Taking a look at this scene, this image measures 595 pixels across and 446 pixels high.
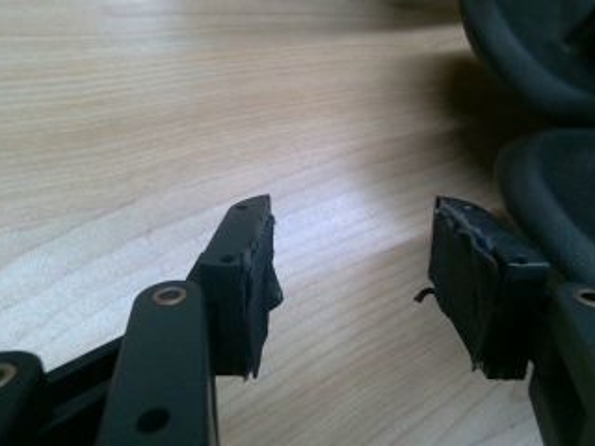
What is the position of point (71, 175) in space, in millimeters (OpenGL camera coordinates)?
(-83, 17, -150)

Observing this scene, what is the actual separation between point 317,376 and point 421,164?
0.11 metres

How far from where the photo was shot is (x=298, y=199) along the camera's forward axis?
6.80 inches

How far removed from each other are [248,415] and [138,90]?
0.14m

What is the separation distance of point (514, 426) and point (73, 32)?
0.25 metres

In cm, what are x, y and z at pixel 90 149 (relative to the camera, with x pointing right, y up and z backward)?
(-7.9, 2.8, -15.6)

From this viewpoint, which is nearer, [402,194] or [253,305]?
[253,305]

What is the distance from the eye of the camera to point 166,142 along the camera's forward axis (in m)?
0.17

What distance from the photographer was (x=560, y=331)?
6.4 cm

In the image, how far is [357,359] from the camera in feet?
0.51

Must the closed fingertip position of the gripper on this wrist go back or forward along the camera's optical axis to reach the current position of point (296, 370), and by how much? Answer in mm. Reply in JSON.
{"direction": "forward", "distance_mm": 35}

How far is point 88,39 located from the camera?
0.569 ft

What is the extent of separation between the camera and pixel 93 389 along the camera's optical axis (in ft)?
0.22

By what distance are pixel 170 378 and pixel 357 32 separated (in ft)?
0.71

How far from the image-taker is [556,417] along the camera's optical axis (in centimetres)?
6.4

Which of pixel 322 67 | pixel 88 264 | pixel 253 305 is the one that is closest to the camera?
pixel 253 305

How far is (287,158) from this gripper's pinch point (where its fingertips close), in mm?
77

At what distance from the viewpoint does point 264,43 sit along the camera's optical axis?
0.20 metres

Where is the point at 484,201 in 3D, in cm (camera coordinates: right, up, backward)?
(9.6, 1.1, -20.3)

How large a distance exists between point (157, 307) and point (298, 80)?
6.10 inches

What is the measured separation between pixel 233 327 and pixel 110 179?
102 mm

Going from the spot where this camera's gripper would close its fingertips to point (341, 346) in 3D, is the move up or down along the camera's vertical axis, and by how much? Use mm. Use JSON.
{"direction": "down", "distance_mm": 45}

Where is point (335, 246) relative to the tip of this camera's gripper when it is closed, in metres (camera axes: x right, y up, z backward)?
(0.002, -0.008, -0.058)

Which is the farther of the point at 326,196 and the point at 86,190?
the point at 326,196

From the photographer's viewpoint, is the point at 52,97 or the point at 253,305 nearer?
the point at 253,305

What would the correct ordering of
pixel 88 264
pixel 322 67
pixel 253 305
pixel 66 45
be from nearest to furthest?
pixel 253 305, pixel 88 264, pixel 66 45, pixel 322 67

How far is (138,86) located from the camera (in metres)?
0.17
